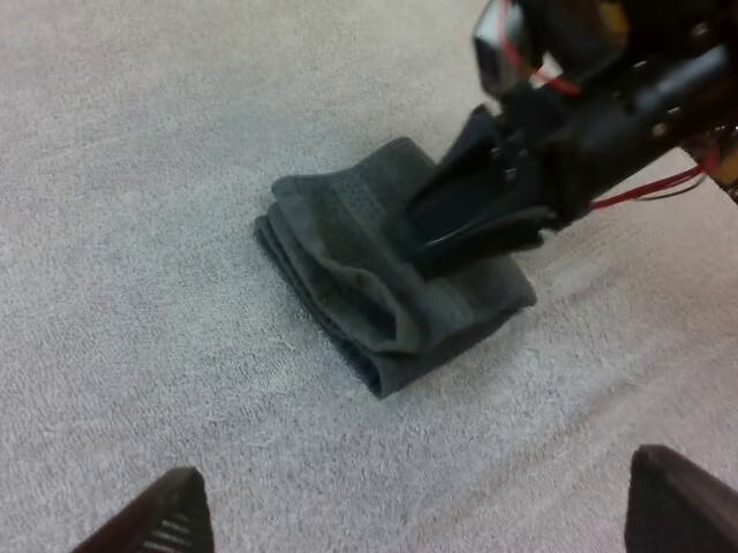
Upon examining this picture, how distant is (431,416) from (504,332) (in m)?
0.081

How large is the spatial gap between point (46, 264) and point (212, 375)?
0.362 feet

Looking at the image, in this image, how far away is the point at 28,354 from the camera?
1.192 ft

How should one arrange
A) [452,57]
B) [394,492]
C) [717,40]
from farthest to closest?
[452,57]
[394,492]
[717,40]

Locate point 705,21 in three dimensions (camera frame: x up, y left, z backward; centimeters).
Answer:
(11.1, -13.3, -29.2)

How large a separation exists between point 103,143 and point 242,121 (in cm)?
9.2

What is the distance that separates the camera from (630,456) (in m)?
0.430

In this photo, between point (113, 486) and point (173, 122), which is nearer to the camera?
point (113, 486)

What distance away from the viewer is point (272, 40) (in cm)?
53.7

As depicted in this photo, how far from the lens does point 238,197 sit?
0.446 meters

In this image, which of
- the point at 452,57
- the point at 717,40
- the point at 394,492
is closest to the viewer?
the point at 717,40

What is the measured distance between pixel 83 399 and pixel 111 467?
0.038m

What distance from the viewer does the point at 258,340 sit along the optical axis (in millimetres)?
402

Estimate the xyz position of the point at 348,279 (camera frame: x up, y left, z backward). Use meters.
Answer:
(0.005, 0.020, -0.396)

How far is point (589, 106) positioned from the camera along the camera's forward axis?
1.016ft

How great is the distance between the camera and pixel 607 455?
0.427m

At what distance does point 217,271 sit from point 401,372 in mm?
124

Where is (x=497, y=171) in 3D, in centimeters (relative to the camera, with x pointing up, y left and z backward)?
(5.5, -5.3, -32.6)

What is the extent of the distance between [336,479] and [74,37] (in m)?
0.345

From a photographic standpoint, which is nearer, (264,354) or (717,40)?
(717,40)

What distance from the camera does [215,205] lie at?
437 mm

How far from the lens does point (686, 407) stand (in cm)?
46.0

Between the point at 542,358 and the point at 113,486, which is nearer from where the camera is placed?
the point at 113,486
